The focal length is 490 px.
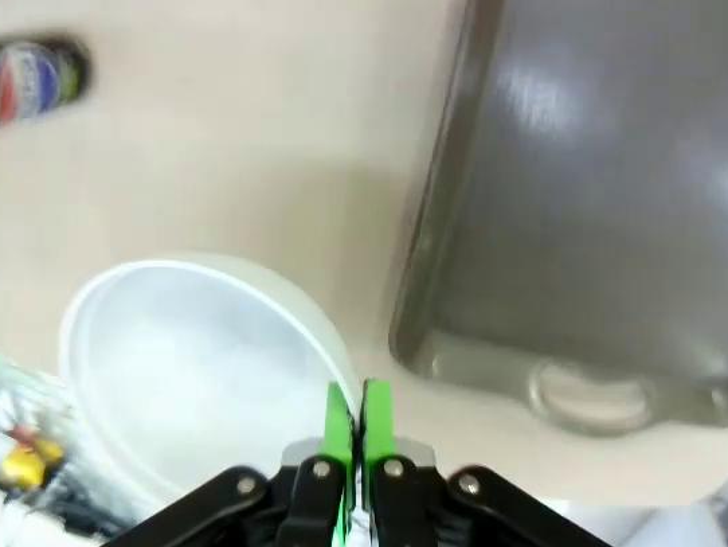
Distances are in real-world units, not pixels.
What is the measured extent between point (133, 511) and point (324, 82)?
0.760 m

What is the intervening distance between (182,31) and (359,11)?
0.096 meters

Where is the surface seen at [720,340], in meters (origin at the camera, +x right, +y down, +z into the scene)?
(0.248, 0.046, 0.271)

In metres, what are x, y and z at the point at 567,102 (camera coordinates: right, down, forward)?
(0.103, -0.086, 0.221)

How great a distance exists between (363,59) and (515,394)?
21.0 centimetres

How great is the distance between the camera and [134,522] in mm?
694

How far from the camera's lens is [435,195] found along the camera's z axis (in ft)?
0.775

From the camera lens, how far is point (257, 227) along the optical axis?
27.8 cm

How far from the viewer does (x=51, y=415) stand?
2.012 feet

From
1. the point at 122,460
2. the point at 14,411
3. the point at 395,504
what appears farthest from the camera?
the point at 14,411

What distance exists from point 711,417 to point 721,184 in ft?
0.556

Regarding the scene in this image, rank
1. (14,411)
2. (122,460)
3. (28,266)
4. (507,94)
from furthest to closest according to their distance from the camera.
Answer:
(14,411) → (28,266) → (507,94) → (122,460)

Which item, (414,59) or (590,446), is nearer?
(414,59)

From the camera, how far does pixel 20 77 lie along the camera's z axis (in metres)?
0.177

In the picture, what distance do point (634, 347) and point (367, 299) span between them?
0.178 meters

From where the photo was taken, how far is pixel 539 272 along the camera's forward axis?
0.266 m

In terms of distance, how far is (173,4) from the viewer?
0.220 meters

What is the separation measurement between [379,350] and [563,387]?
0.123 meters

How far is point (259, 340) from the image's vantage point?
15.9 cm

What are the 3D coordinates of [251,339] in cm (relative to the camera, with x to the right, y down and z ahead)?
(-3.8, 2.2, 15.9)

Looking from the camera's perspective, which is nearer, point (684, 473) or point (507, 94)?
point (507, 94)

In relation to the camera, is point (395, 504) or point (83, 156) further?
point (83, 156)

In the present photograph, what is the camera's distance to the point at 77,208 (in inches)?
11.26
